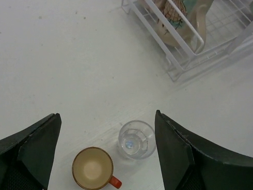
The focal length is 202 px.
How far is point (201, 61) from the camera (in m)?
0.483
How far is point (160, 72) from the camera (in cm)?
46.5
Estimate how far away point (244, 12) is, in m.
0.581
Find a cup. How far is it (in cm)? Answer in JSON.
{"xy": [93, 168], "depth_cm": 31.6}
